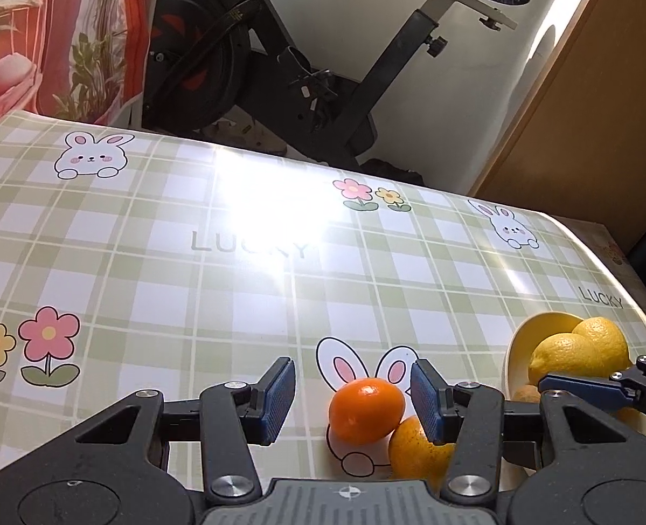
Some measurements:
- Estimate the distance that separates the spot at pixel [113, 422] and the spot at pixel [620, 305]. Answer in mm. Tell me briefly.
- Around 532 mm, point to point.
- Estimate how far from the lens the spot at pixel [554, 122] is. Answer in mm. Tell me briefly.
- 519 mm or so.
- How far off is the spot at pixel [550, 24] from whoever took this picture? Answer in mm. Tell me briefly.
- 617 mm.
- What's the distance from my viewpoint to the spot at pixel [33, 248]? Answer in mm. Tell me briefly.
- Somewhere near 230 mm.
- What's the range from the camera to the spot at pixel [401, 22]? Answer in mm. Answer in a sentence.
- The spot at pixel [401, 22] sits about 1035 mm away.
